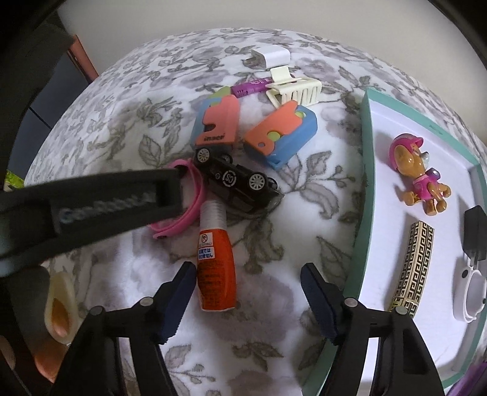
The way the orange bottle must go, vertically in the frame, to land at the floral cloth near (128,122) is up.
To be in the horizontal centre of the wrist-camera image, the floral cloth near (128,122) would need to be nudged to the right.
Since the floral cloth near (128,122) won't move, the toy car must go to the left in the image to meet it.
